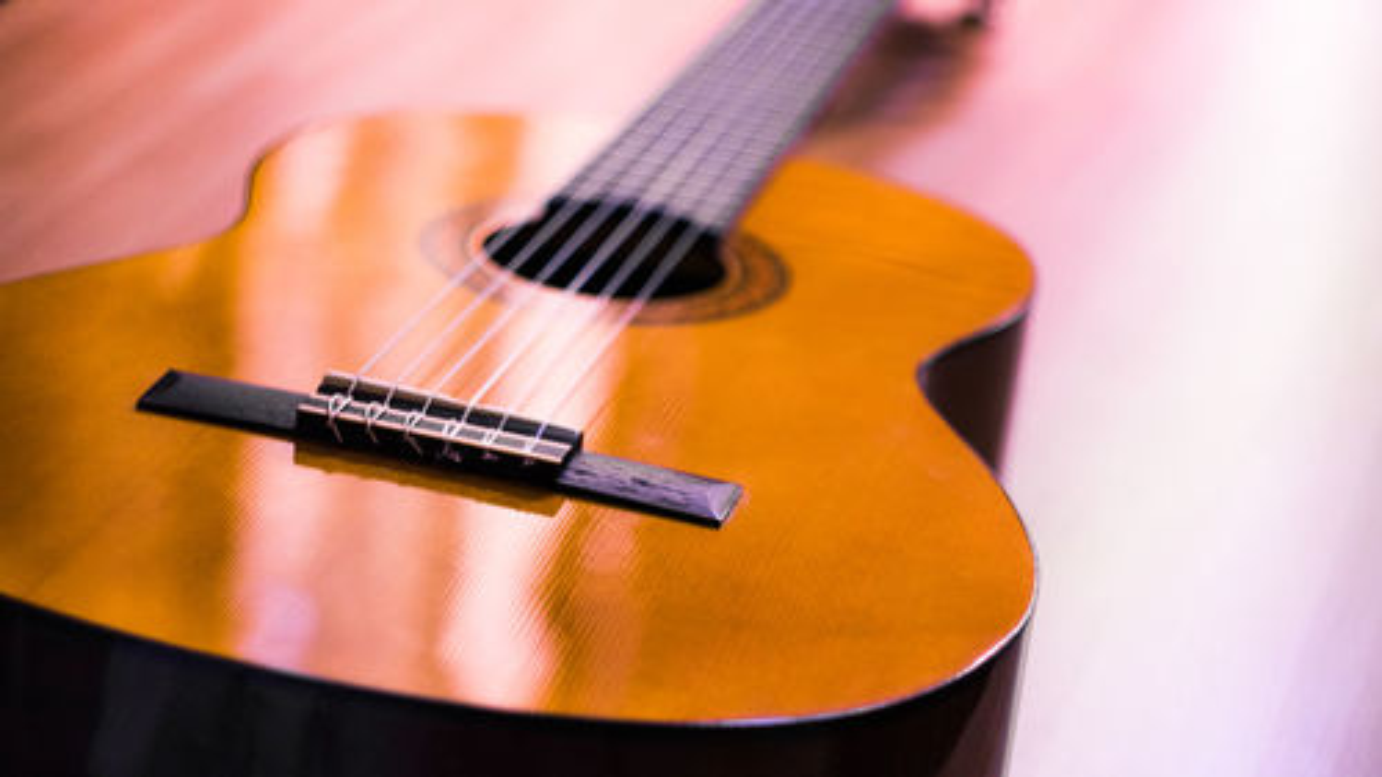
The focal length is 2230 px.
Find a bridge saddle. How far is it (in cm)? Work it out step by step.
Location: (429, 427)
Edge pixels: (299, 405), (579, 449)
Size in the image = sqrt((579 - 299)^2 + (449 - 405)^2) = 283 px
Actual size ≈ 8.3 cm
Distance = focal length * actual size / size in the image = 2230 * 8.3 / 283 = 65.4 cm
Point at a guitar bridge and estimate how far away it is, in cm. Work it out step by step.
Location: (443, 438)
Edge pixels: (156, 382), (736, 499)
Size in the image = sqrt((736 - 156)^2 + (499 - 382)^2) = 592 px
Actual size ≈ 17.4 cm
Distance = focal length * actual size / size in the image = 2230 * 17.4 / 592 = 65.5 cm
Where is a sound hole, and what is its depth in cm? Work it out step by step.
Location: (609, 250)
Edge pixels: (485, 241), (720, 261)
Size in the image = sqrt((720 - 485)^2 + (261 - 241)^2) = 236 px
Actual size ≈ 9.0 cm
Distance = focal length * actual size / size in the image = 2230 * 9.0 / 236 = 85.0 cm
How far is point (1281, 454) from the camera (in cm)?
95.2
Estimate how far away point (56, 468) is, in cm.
62.8
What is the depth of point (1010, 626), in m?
0.615
